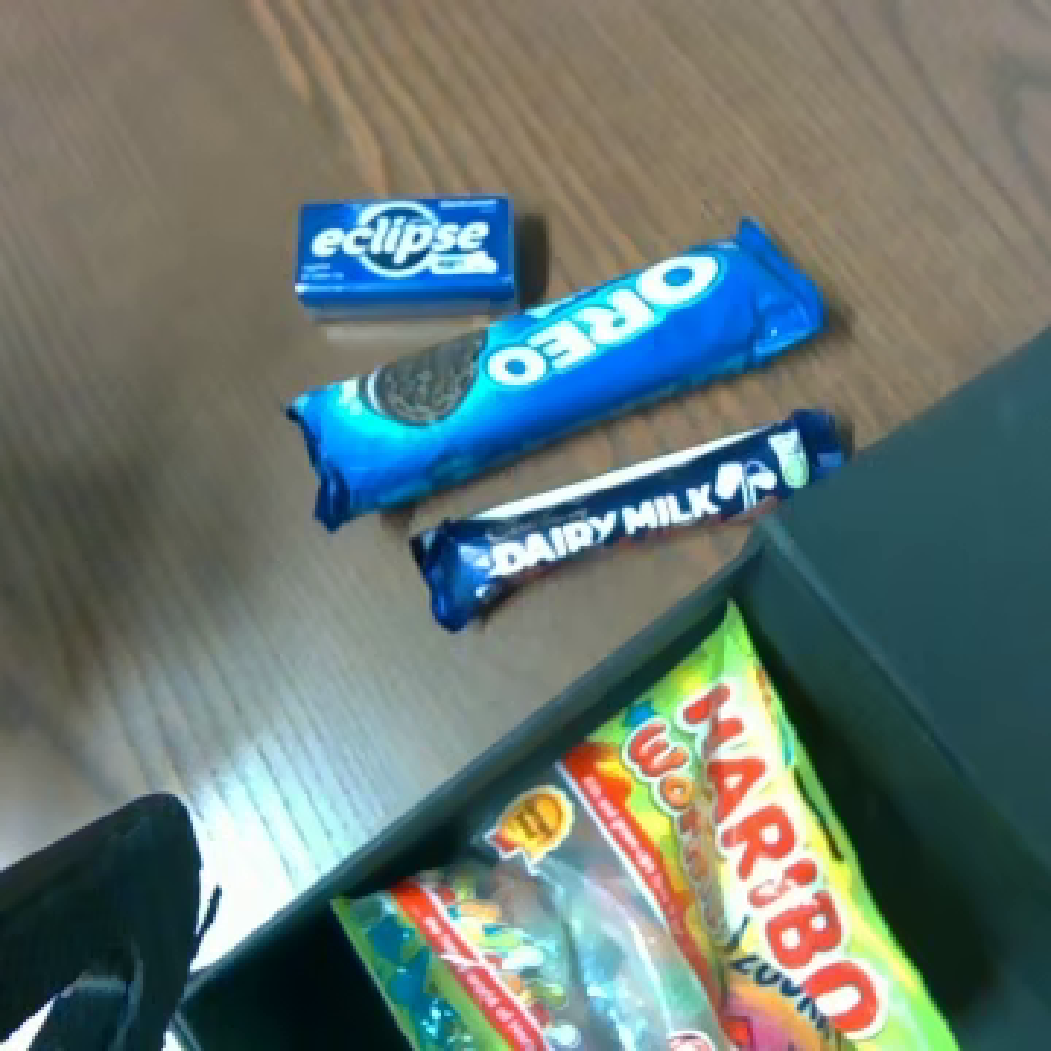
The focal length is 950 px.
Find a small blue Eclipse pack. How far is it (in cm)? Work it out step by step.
Location: (404, 258)
Edge pixels: (297, 261), (510, 253)
Size in pixels = √((510 − 297)² + (261 − 253)²) = 213 px
Real size ≈ 7.5 cm
Distance = focal length × real size ÷ size in pixels = 950 × 7.5 ÷ 213 = 33.5 cm
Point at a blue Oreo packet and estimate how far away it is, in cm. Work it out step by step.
Location: (416, 424)
Edge pixels: (313, 465), (802, 272)
Size in pixels = √((802 − 313)² + (465 − 272)²) = 526 px
Real size ≈ 17.6 cm
Distance = focal length × real size ÷ size in pixels = 950 × 17.6 ÷ 526 = 31.8 cm
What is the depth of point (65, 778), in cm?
29.9
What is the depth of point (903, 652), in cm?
24.3
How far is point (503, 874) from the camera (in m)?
0.272
